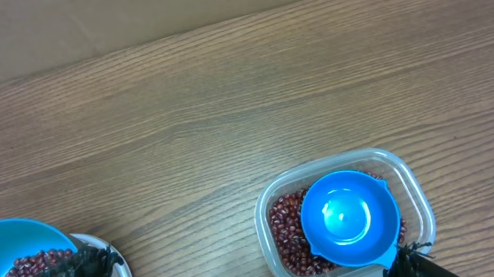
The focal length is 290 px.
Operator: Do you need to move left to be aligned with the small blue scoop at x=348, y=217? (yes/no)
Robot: no
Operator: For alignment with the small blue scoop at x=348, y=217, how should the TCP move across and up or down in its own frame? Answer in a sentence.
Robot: The alignment correction needed for the small blue scoop at x=348, y=217 in the end effector's frame is 9.6 cm right and 10.4 cm down.
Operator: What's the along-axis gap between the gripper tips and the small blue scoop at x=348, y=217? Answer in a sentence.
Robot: The fingertips would draw even with the small blue scoop at x=348, y=217 after a forward move of 16.8 cm.
